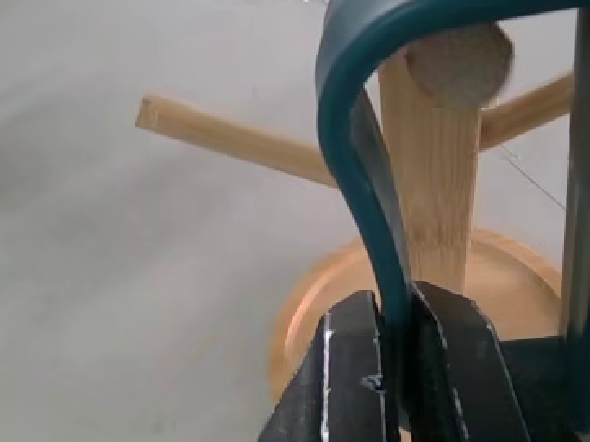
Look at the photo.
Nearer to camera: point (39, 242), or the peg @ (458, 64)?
the peg @ (458, 64)
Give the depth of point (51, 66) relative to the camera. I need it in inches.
15.6 in
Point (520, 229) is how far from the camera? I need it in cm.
27.2 cm
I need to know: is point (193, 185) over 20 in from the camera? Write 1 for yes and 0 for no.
0
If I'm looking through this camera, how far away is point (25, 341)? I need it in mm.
276 mm
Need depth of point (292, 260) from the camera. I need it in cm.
27.8 cm
